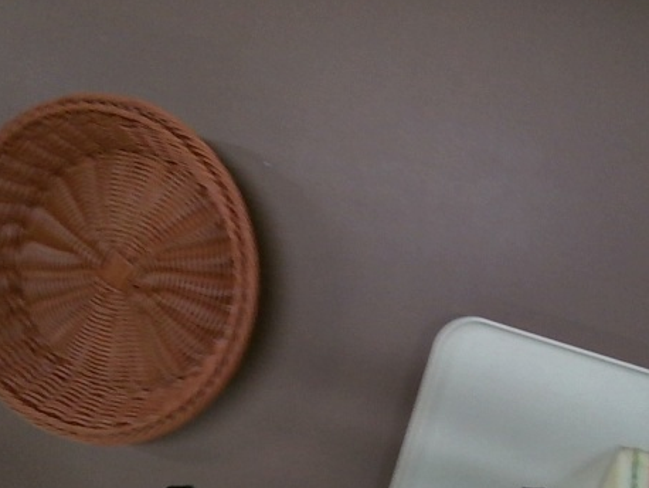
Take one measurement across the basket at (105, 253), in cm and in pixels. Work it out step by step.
Actual size ≈ 28.9 cm
Edge pixels: (104, 95), (104, 443)
Size in pixels = 443 - 95 = 348 px
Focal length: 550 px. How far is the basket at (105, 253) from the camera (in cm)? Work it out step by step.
Depth = focal length × actual size / size in pixels = 550 × 28.9 / 348 = 45.7 cm
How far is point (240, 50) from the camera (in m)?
0.482
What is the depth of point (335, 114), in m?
0.475
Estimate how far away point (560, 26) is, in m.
0.445
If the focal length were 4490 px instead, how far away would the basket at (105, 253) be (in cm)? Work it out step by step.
Depth = focal length × actual size / size in pixels = 4490 × 28.9 / 348 = 372.9 cm
